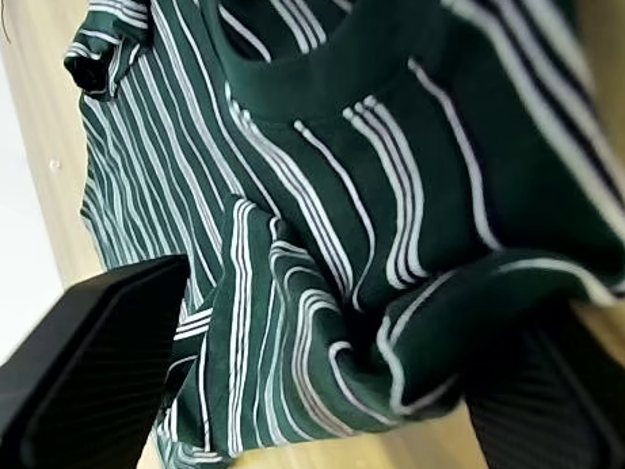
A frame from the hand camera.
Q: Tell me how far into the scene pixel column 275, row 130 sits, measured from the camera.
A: 0.106 metres
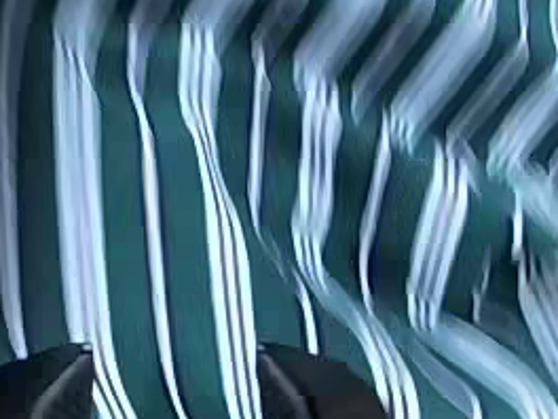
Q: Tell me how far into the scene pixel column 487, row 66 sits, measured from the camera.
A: 0.258 metres
